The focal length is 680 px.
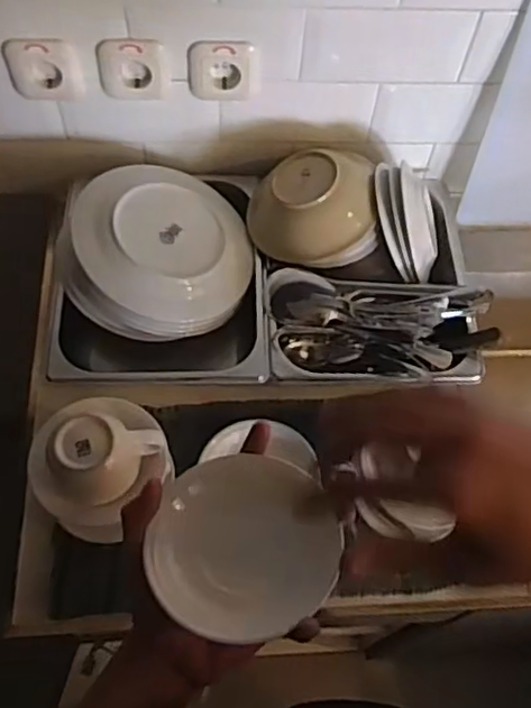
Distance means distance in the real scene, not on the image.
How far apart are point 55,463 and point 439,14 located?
0.644 m

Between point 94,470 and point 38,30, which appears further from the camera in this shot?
point 38,30

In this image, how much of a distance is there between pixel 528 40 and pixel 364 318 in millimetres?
376

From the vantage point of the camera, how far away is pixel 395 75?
0.836 meters

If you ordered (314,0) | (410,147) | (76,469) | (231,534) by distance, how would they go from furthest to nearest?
(410,147) > (314,0) > (76,469) > (231,534)

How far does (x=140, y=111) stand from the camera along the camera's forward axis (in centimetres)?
86.6

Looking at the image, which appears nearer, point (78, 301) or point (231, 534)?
point (231, 534)

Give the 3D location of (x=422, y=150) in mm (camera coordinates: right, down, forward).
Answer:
(224, -289, 967)

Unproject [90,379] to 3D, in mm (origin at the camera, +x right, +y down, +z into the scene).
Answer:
(-210, 31, 819)

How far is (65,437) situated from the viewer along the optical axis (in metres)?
0.666

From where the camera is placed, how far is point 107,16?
75.3 cm

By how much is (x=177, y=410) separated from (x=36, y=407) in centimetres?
18.1

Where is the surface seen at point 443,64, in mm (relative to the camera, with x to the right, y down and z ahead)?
(217, -352, 825)

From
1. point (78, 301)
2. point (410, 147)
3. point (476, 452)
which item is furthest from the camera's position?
point (410, 147)

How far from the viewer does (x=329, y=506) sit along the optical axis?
490 millimetres

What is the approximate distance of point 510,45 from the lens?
80.2cm

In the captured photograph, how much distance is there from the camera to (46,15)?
74.7cm

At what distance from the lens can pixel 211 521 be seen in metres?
0.489

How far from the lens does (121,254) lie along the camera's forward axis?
81.0 centimetres

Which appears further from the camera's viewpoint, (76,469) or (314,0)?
(314,0)

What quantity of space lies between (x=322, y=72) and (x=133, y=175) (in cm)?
26.3

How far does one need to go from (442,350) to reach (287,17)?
430mm
